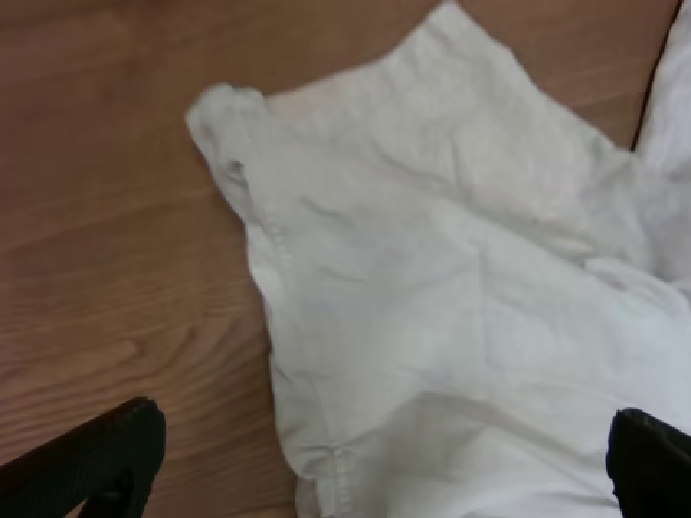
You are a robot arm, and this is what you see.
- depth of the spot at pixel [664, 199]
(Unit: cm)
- 31.4 cm
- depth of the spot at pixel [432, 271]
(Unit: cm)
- 31.9 cm
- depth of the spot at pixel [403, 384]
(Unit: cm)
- 30.6 cm
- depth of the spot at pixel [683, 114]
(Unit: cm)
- 32.4 cm
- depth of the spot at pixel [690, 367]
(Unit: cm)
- 29.2 cm
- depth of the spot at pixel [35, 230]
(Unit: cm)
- 34.7 cm
